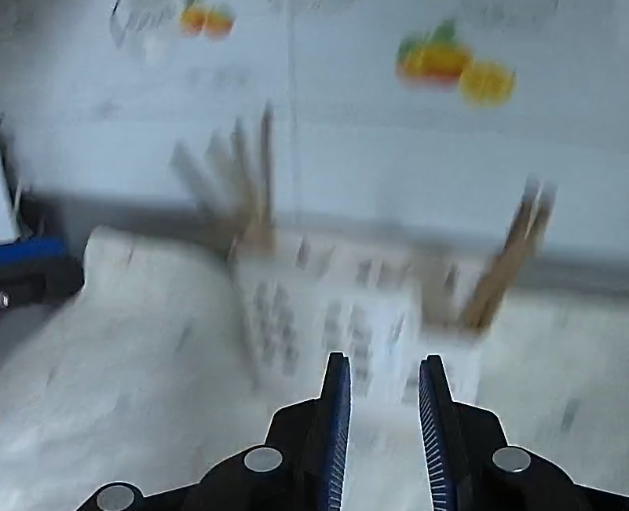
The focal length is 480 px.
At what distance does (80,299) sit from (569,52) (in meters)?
0.610

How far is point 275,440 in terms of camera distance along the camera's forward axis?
0.090 meters

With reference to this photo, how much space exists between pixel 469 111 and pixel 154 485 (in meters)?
0.391

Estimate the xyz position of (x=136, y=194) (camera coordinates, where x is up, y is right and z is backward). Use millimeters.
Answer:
(75, -224, -572)

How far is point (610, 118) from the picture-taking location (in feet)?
1.054

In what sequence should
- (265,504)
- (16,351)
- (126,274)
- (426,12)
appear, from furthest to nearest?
1. (126,274)
2. (16,351)
3. (426,12)
4. (265,504)

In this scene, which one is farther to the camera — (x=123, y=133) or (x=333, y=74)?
(x=123, y=133)

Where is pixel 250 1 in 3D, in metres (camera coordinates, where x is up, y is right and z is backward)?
(0.234, -0.065, -0.405)

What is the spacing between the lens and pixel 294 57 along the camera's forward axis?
41.4cm

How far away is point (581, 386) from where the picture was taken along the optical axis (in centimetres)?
37.7

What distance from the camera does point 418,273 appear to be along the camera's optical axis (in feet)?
1.170

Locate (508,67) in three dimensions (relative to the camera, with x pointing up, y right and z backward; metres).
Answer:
(0.150, 0.150, -0.341)

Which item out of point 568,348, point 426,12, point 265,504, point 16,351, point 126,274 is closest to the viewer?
point 265,504

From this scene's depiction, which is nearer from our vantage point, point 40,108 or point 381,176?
point 381,176

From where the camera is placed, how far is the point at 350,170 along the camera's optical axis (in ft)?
1.444

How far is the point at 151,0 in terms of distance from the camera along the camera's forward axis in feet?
1.463

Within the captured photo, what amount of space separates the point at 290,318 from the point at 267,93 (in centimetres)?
21.7

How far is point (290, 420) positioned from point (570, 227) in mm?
363

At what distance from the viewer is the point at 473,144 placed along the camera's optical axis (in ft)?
1.254

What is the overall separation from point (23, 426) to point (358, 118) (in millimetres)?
425

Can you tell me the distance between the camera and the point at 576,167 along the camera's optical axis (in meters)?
0.351

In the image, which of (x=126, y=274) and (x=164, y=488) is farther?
(x=126, y=274)

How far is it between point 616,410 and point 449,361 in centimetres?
18.3
